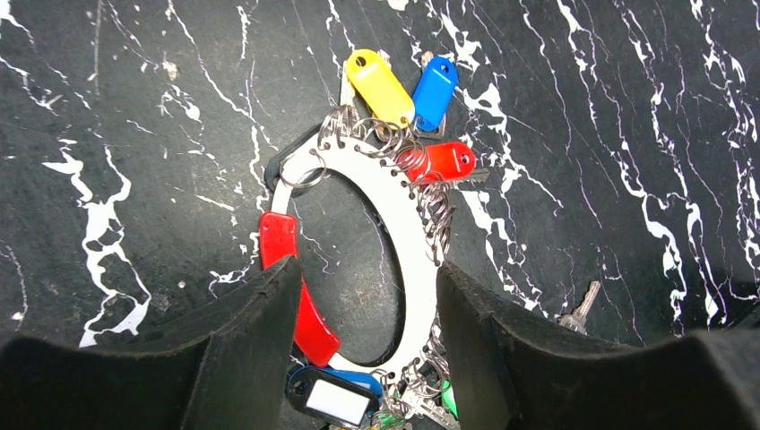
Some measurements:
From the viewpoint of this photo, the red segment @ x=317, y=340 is 19.2 cm away.
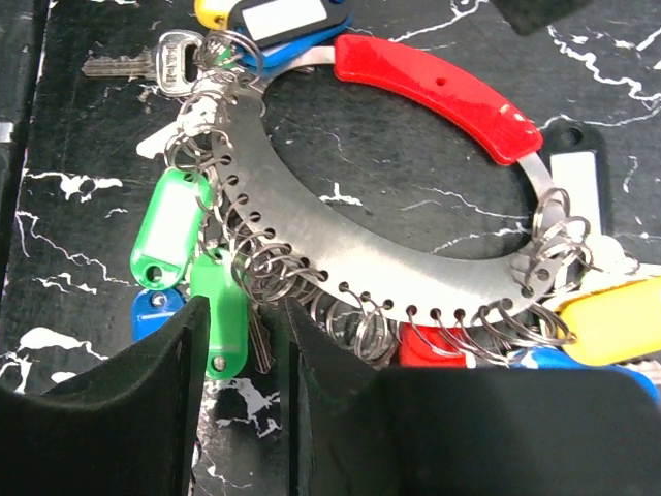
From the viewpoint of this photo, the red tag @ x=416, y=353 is 15.0 cm away.
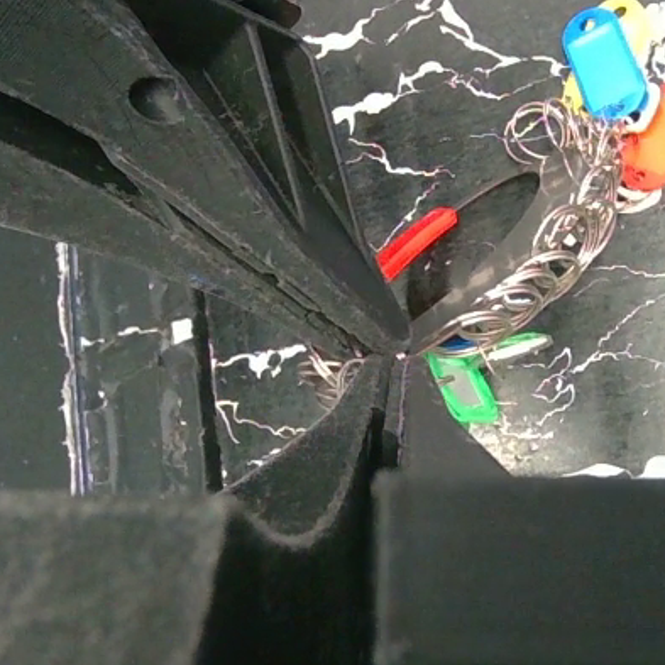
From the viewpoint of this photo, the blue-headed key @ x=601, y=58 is 26.8 cm away.
